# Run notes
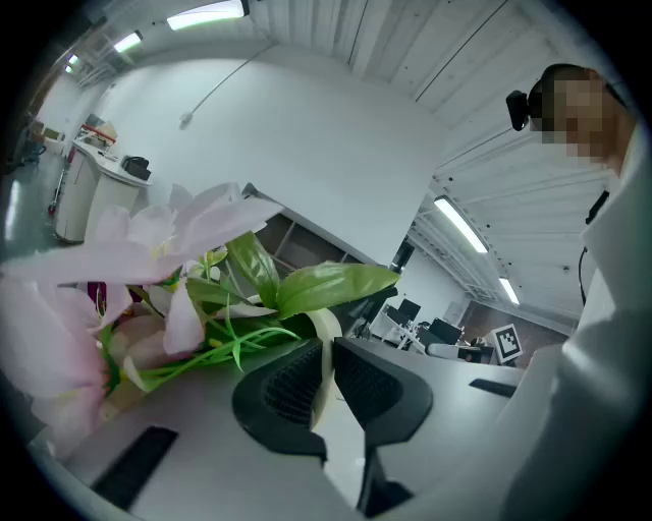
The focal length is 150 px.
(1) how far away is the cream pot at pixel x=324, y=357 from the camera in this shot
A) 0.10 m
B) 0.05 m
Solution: A
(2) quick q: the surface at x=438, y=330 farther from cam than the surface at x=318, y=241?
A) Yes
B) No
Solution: A
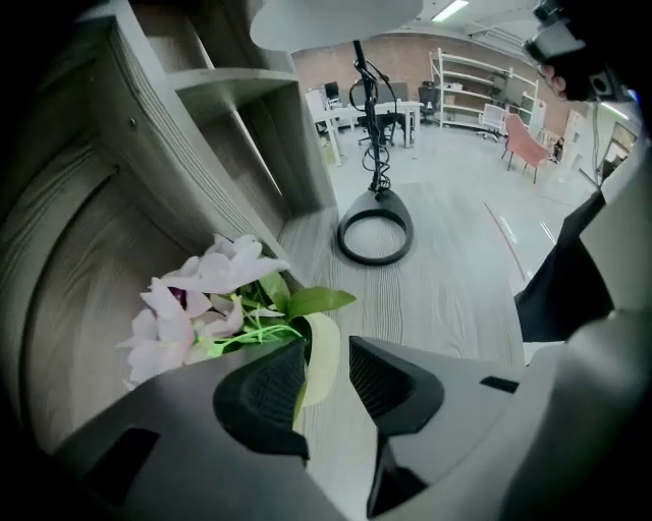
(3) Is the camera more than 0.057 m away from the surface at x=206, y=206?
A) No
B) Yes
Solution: B
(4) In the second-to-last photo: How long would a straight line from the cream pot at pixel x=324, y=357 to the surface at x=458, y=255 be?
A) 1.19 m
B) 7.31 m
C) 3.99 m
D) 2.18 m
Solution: C
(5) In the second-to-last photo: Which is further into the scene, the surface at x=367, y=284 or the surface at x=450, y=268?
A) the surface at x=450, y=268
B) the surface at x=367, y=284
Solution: A
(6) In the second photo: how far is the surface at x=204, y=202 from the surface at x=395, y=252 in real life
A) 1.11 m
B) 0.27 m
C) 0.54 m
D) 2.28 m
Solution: B
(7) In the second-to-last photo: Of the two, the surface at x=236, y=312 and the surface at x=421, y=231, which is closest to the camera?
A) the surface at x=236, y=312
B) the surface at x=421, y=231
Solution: A
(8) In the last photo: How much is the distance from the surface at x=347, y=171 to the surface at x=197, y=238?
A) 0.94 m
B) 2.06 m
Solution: B
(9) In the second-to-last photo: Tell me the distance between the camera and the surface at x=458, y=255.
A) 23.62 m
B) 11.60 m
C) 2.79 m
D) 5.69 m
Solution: C
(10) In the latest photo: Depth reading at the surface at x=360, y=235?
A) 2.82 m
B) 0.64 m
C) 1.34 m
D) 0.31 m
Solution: D
